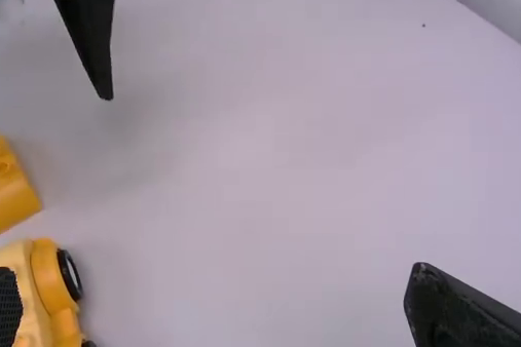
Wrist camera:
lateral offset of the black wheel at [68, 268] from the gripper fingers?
69 mm to the left or so.

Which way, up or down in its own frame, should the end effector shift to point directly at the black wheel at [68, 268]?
It's down in the gripper's frame.

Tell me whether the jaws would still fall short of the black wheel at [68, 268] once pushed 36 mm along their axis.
yes

